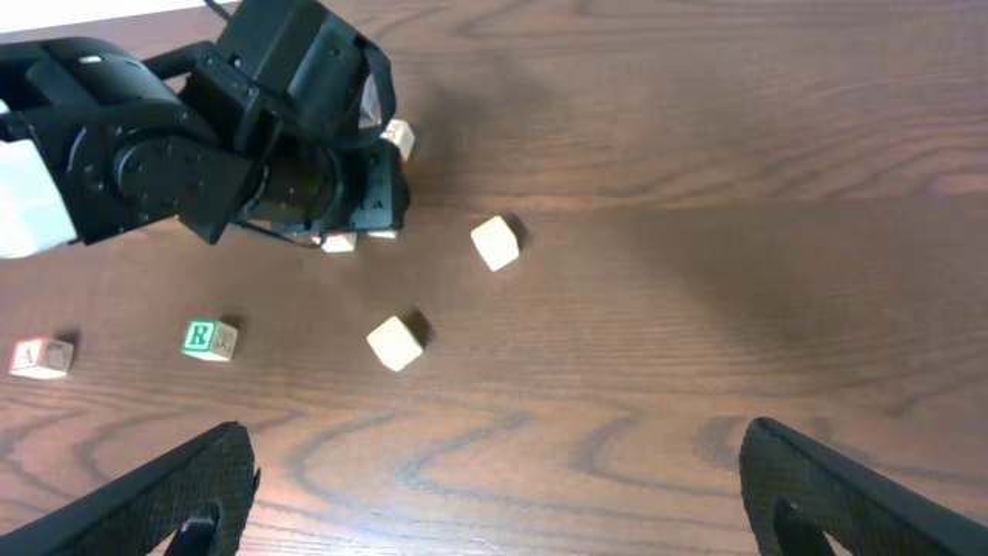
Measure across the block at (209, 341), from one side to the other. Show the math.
True size ≈ 3.3 cm
Endpoints: (205, 358), (215, 321)
Size in the image = √((215 - 205)² + (358 - 321)²) = 38 px
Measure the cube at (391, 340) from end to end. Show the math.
True size ≈ 3.9 cm
Endpoints: (380, 325), (408, 362)
Size in the image = √((408 - 380)² + (362 - 325)²) = 46 px
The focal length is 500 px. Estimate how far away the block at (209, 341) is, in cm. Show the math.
Depth = focal length × true size / size in the image = 500 × 3.3 / 38 = 43.4 cm
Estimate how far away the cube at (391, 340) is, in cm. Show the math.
Depth = focal length × true size / size in the image = 500 × 3.9 / 46 = 42.4 cm
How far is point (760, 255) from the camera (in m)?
0.415
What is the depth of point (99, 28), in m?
0.683
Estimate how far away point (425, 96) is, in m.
0.540
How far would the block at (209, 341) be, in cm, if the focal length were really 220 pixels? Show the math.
Depth = focal length × true size / size in the image = 220 × 3.3 / 38 = 19.1 cm
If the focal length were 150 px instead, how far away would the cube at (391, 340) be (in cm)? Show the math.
Depth = focal length × true size / size in the image = 150 × 3.9 / 46 = 12.7 cm
